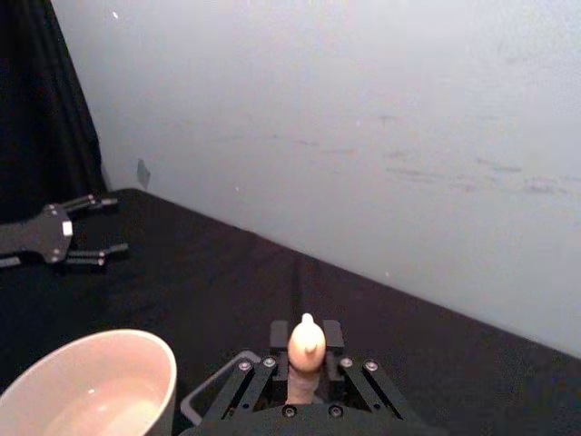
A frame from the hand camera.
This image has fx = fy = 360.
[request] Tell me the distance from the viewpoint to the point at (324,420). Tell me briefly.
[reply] 95 mm or so.
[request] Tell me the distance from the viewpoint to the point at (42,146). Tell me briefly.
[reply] 873 mm or so.
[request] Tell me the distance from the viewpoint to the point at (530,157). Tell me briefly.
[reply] 323 mm or so.
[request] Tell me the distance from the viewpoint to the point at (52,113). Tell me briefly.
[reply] 847 mm or so.
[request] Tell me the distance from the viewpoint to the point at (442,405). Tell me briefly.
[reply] 315 mm or so.
